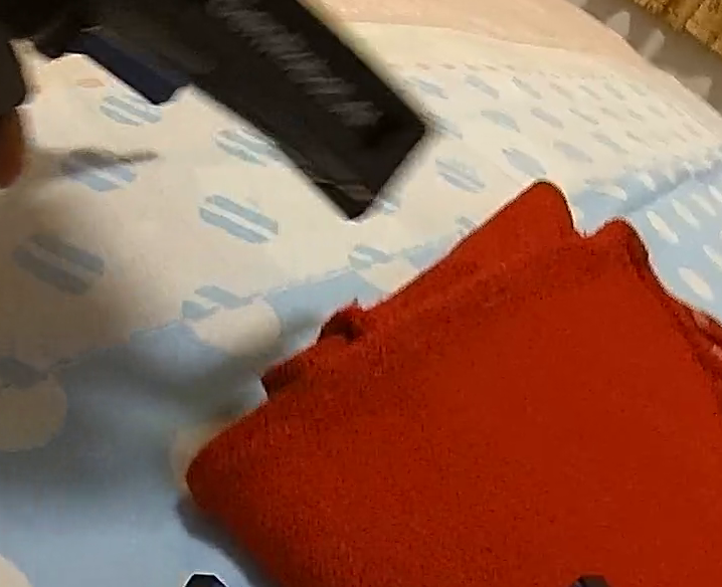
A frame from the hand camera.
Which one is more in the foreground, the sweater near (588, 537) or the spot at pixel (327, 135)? the spot at pixel (327, 135)
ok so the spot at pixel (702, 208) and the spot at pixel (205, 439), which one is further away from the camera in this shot the spot at pixel (702, 208)
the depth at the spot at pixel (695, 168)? about 22.2 inches
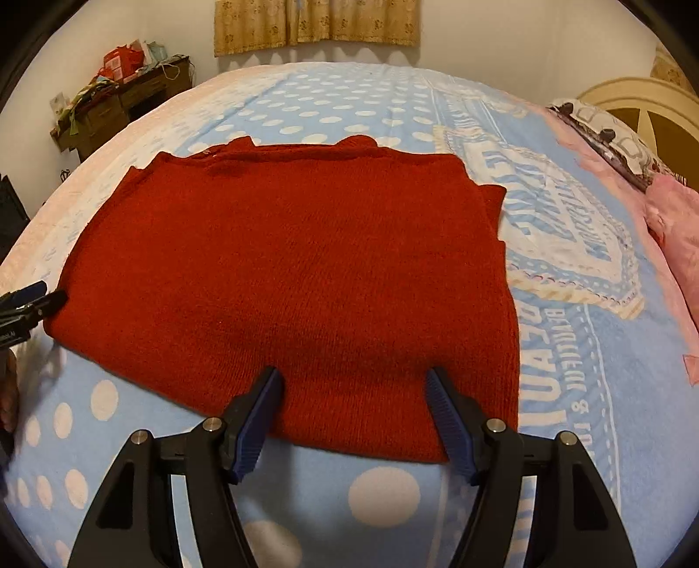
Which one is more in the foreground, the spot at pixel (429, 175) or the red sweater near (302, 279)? the red sweater near (302, 279)
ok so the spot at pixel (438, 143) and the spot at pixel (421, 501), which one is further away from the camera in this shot the spot at pixel (438, 143)
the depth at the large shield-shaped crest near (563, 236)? about 8.0 inches
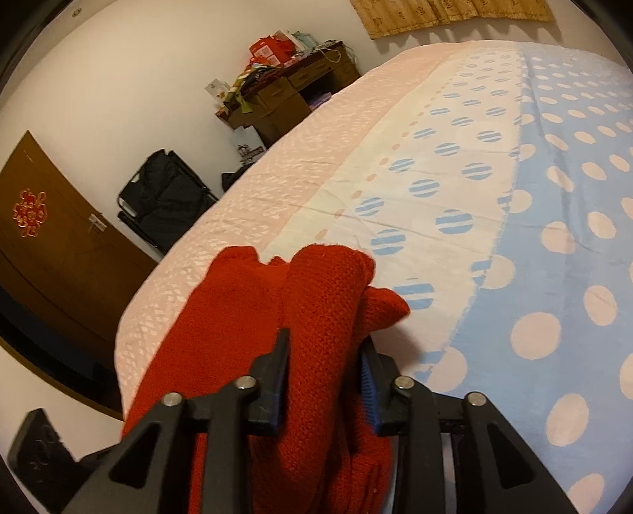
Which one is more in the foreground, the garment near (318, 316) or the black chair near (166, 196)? the garment
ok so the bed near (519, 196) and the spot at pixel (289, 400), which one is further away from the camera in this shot the bed near (519, 196)
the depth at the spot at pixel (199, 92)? about 57.4 inches
